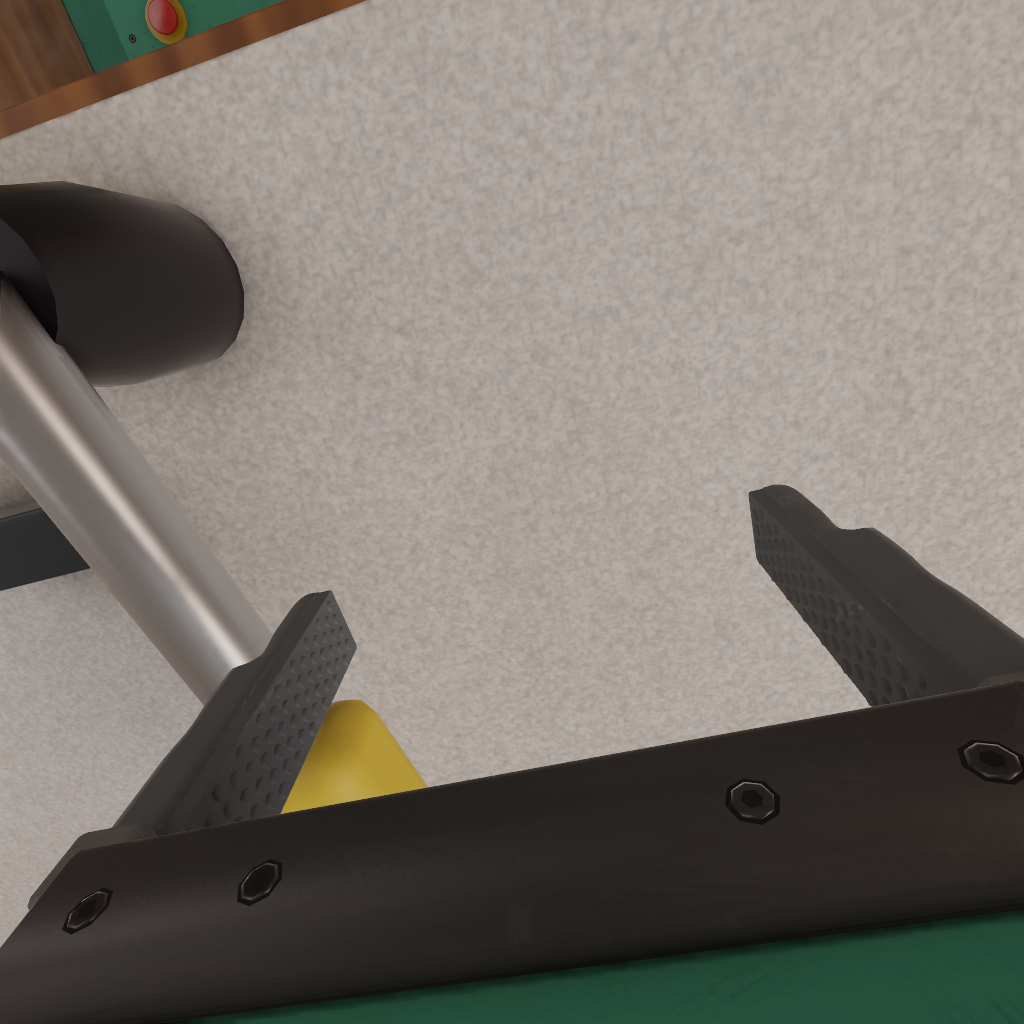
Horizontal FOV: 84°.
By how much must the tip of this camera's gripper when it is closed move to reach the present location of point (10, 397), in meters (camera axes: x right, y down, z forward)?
(-0.164, -0.052, 0.026)

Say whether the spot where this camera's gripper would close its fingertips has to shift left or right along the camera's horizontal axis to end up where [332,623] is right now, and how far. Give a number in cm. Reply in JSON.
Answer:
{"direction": "left", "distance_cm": 5.5}

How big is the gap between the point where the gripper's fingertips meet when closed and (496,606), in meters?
0.21

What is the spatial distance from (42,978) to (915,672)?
107 millimetres

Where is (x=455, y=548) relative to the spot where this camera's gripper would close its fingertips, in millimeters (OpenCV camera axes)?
(-41, 5, 187)

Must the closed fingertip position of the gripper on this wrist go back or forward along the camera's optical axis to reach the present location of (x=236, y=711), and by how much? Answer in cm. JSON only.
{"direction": "back", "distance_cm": 3.9}

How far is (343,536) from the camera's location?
33.8 centimetres

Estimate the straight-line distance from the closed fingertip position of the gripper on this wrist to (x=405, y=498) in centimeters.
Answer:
19.0

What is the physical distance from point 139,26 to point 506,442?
76.4 cm

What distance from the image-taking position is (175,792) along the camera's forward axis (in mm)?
95

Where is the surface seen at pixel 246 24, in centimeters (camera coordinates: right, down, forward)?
(-16.2, -29.7, 34.7)

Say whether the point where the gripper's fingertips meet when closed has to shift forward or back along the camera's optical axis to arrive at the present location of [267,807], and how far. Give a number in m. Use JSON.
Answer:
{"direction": "back", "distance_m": 0.043}

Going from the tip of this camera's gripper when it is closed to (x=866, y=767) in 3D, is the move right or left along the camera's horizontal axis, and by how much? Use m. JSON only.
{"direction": "right", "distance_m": 0.026}

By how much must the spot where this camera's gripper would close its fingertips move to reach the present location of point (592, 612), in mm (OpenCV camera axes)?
(43, 45, 200)

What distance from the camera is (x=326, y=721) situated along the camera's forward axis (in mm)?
240

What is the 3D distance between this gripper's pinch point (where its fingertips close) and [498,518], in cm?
17.9

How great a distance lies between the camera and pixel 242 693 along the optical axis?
0.384 ft

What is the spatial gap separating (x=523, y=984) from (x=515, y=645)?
1.056 feet

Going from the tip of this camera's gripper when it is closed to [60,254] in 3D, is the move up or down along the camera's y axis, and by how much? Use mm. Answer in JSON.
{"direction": "up", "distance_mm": 102}

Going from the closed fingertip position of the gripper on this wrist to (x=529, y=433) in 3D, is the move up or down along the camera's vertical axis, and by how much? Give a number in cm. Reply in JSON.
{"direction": "up", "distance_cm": 5.9}
